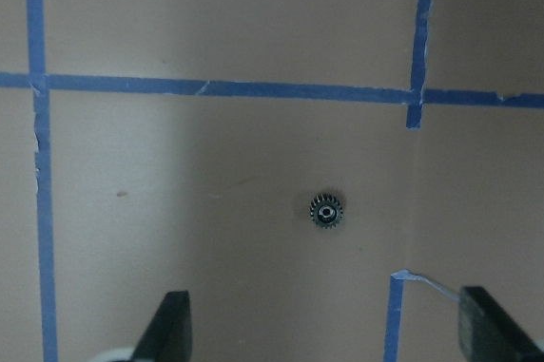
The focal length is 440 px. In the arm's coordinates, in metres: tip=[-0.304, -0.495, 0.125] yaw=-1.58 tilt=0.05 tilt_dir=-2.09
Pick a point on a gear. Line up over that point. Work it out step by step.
Gear: pixel (325, 207)
Spot straight below the gripper: (297, 196)
Error right in the picture ≈ 0.019 m
Error up in the picture ≈ -0.007 m
Picture right, in the arm's axes = (cos(yaw), sin(yaw)) = (cos(-1.58), sin(-1.58)) = (-0.009, -1.000)
Picture up, in the arm's axes = (-sin(yaw), cos(yaw)) = (1.000, -0.009)
Move = error right × picture right + error up × picture up = 0.019 × (-0.009, -1.000) + (-0.007) × (1.000, -0.009) = (-0.007, -0.019) m
Goal = tip + move = (-0.304, -0.495) + (-0.007, -0.019) = (-0.311, -0.514) m
Length of the move = √((-0.007)² + (-0.019)²) = 0.02025 m
Lined up before the move (within 0.02 m)? 0.02025 ≥ 0.02, so no
